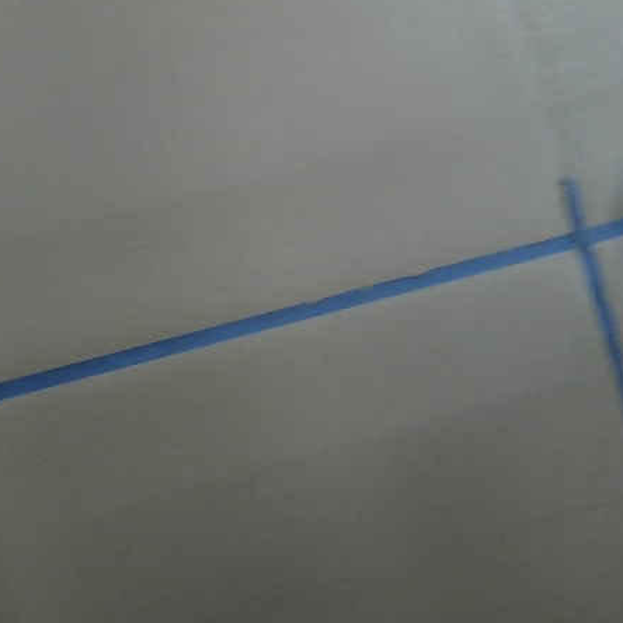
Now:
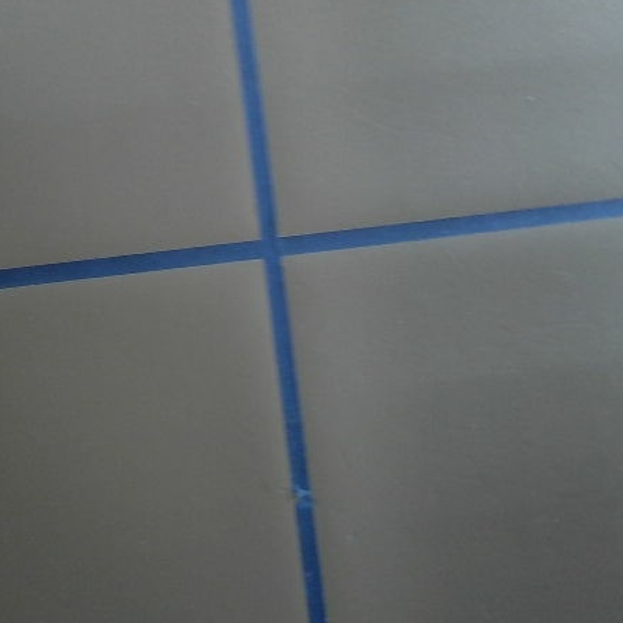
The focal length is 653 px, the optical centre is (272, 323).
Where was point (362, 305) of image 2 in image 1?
[9, 454]
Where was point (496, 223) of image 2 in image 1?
[124, 360]
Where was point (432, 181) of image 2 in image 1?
[58, 331]
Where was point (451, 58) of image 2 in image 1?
[58, 217]
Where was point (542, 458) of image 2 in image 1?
[204, 570]
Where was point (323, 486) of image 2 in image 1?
out of view
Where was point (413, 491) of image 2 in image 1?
[85, 621]
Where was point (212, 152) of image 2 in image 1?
out of view
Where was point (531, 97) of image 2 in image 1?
[139, 241]
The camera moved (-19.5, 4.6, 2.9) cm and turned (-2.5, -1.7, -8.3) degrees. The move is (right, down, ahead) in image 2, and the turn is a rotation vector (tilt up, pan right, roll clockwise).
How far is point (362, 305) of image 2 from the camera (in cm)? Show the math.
Same point in image 1: (9, 454)
Lens distortion: small
With the camera's turn undone = (9, 454) rotated by (2.5, 1.7, 8.3) degrees = (19, 386)
Shift in x = 19 - 362 = -343 px
Pixels from centre = 19 - 272 = -253 px
Depth = (focal length × move right - pixels from centre × move ahead) / shift = (653 × (-19.5) - (-253) × 2.9) / (-343) = (-12733.5 - (-733.7)) / (-343) = -11999.8 / (-343) = 35.0 cm
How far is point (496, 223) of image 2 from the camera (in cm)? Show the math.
Same point in image 1: (124, 360)
Lens distortion: small
With the camera's turn undone = (124, 360) rotated by (2.5, 1.7, 8.3) degrees = (143, 311)
Shift in x = 143 - 496 = -353 px
Pixels from centre = 143 - 272 = -129 px
Depth = (focal length × move right - pixels from centre × move ahead) / shift = (653 × (-19.5) - (-129) × 2.9) / (-353) = (-12733.5 - (-374.1)) / (-353) = -12359.4 / (-353) = 35.0 cm
